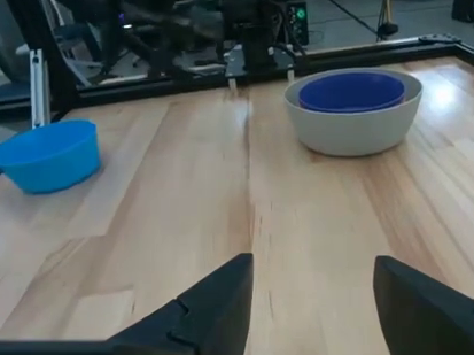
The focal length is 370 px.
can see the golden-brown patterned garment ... No.
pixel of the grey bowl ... (x=355, y=116)
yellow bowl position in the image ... No yellow bowl visible.
